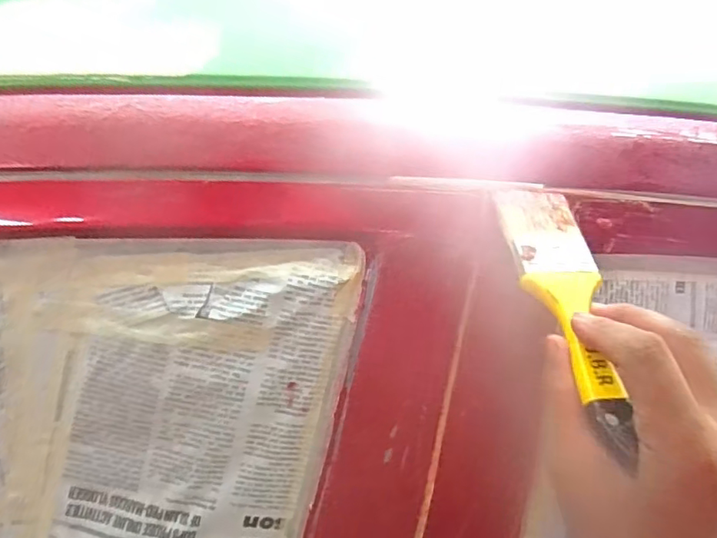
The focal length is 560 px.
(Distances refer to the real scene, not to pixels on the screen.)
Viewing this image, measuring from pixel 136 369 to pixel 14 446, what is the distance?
0.295 feet

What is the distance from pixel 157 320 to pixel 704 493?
289 millimetres

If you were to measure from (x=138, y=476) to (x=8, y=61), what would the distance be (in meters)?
0.479

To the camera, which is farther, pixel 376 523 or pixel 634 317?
pixel 376 523

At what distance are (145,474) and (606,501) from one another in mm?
266

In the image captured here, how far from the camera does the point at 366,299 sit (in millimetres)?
352

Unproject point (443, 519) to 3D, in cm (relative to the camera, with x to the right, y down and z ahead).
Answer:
(5.7, 16.9, 37.2)

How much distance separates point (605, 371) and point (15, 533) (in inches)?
14.30

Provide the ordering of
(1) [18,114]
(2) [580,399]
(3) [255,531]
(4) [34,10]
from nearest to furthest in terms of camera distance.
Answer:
(2) [580,399] < (1) [18,114] < (3) [255,531] < (4) [34,10]

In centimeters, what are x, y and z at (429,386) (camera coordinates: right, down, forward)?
(4.7, 7.6, 35.8)

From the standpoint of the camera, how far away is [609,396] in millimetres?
250

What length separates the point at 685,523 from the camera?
22.5 centimetres

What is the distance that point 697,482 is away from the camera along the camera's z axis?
0.216 metres

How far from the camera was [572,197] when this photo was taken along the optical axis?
0.357 meters

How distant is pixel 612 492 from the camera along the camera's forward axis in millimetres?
238

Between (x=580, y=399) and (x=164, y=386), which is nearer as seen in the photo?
(x=580, y=399)

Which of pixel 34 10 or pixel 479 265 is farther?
pixel 34 10

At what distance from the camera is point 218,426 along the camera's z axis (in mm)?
345

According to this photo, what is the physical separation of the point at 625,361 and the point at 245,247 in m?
0.222

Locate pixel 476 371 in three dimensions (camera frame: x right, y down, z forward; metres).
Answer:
(0.078, 0.068, 0.363)

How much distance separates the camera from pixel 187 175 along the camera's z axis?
33.8cm

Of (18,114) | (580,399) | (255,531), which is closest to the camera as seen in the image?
(580,399)

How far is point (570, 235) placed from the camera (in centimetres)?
32.5
